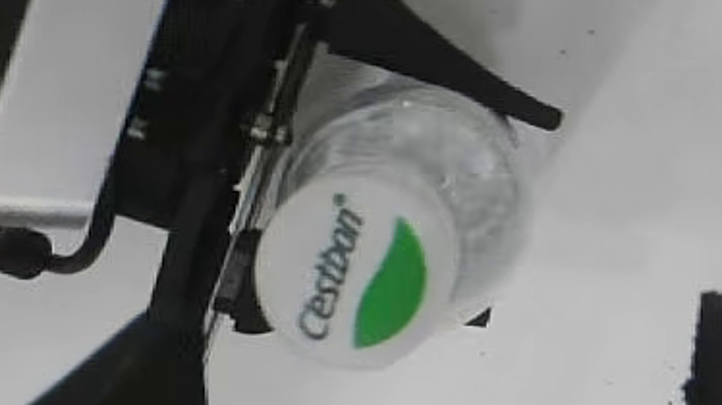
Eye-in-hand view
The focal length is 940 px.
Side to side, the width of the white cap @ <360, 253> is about 1.2 in.
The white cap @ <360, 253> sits 5.6 in from the camera.
